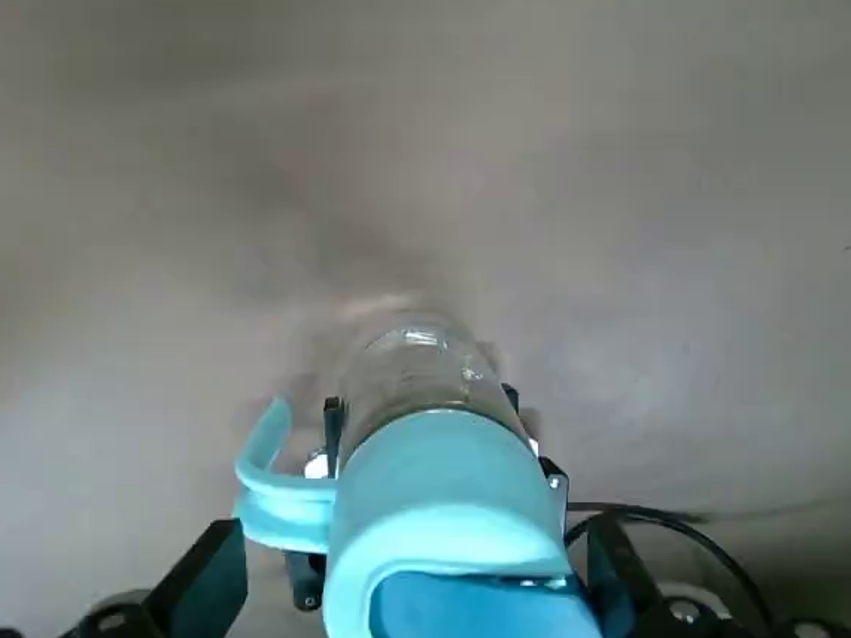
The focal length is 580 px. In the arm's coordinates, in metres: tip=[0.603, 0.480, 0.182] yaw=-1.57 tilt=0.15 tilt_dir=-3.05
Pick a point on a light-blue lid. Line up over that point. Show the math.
Light-blue lid: pixel (441, 543)
Where the gripper would land: (418, 522)
Gap right in the picture ≈ 0.006 m
Gap up in the picture ≈ 0.011 m (measured parallel to the ground, though from here the point appears below the landing spot)
Picture right, in the arm's axes = (cos(yaw), sin(yaw)) = (cos(-1.57), sin(-1.57)) = (0.001, -1.000)
Picture up, in the arm's axes = (-sin(yaw), cos(yaw)) = (1.000, 0.001)
Move = gap right × picture right + gap up × picture up = 0.006 × (0.001, -1.000) + 0.011 × (1.000, 0.001) = (0.011, -0.006) m
Target = tip + move = (0.603, 0.480) + (0.011, -0.006) = (0.614, 0.474) m
Length of the move = √(0.011² + (-0.006)²) = 0.013 m
Lined up before the move (within 0.02 m)? 0.013 < 0.02, so yes
